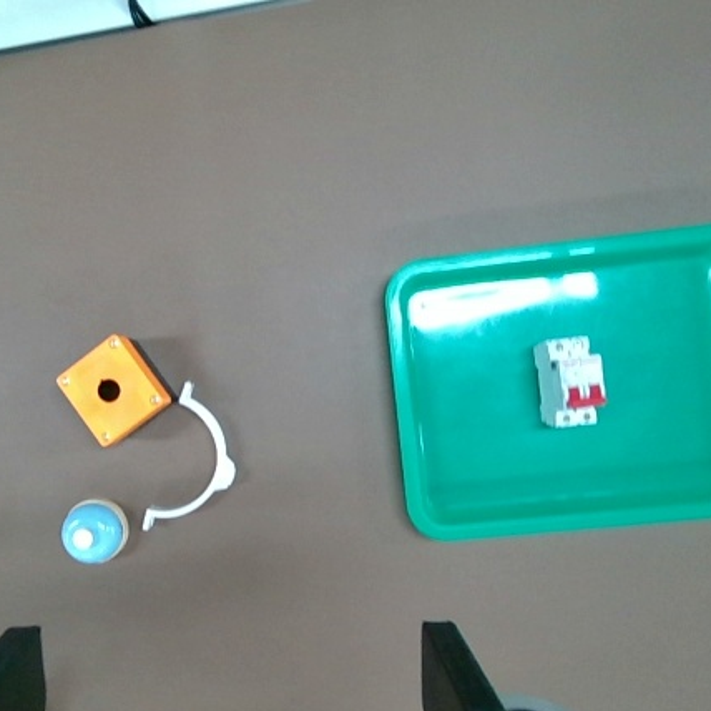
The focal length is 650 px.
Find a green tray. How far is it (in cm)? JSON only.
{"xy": [666, 303], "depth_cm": 59.8}
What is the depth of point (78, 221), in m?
0.648
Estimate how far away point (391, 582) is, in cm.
63.1
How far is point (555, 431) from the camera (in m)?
0.612
